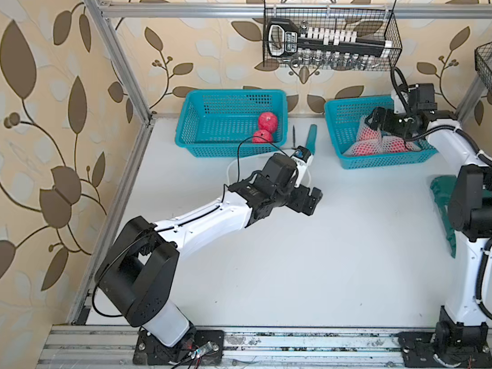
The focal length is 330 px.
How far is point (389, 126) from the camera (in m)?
0.929
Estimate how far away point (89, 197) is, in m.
0.939
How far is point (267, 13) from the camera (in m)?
0.923
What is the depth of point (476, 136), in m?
1.182
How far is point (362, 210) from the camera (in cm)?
98.1
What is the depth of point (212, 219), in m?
0.541
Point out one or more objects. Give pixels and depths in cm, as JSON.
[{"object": "back black wire basket", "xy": [320, 32], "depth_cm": 82.9}, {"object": "black white tool set", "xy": [285, 37], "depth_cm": 85.1}]
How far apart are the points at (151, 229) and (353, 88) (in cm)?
88.1
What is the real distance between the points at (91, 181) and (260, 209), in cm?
59.7
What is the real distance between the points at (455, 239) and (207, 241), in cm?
46.4
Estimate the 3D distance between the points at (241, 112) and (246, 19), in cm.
34.6
